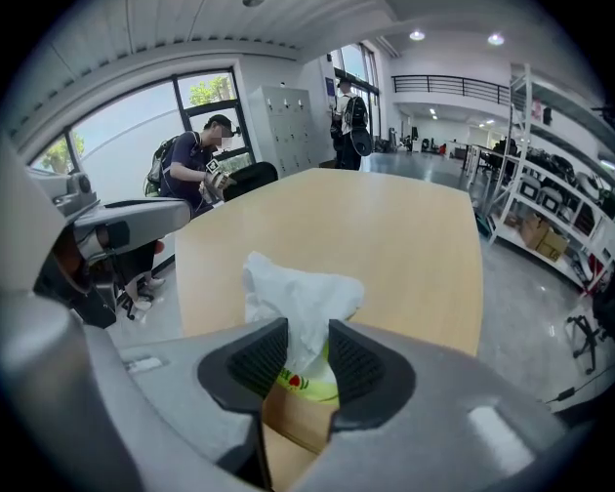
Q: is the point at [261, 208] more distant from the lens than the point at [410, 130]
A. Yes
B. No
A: B
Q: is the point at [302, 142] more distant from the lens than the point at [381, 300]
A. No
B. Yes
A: B
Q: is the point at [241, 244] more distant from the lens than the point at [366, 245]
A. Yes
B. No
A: A
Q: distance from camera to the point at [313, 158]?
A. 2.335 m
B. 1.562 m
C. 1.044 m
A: A
